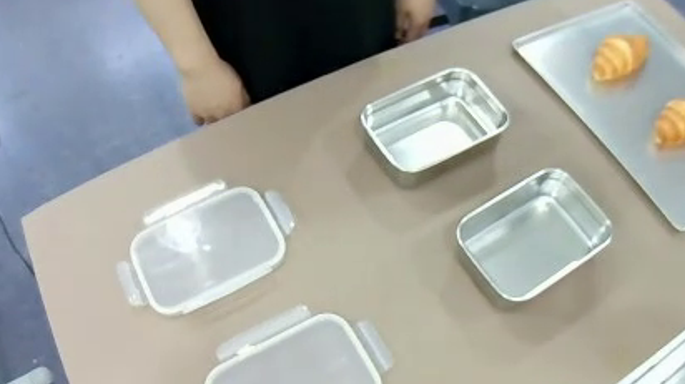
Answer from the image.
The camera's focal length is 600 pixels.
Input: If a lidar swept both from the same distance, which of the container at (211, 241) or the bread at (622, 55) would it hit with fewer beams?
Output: The bread
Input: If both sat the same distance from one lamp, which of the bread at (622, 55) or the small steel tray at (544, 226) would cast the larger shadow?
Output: The small steel tray
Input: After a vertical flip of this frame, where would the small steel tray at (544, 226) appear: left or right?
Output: Right
